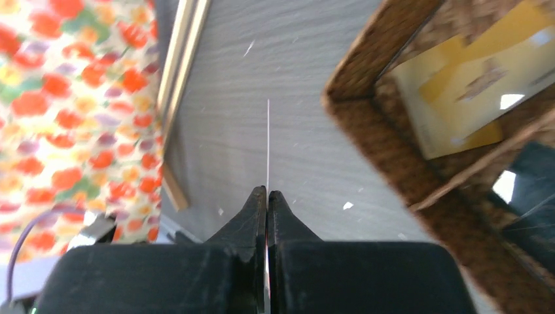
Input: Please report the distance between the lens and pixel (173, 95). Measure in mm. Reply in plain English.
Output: The distance between the lens and pixel (173, 95) is 528 millimetres.
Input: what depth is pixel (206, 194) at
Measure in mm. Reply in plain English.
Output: Judging by eye, pixel (206, 194) is 550 millimetres from the camera.
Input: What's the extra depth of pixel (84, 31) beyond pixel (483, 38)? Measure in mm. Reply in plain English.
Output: Pixel (84, 31) sits deeper in the scene than pixel (483, 38), by 222 millimetres.
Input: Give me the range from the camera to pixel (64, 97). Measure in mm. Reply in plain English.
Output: The distance from the camera to pixel (64, 97) is 421 millimetres.
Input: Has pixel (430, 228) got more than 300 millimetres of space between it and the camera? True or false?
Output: false
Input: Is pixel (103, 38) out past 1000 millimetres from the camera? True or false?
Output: false
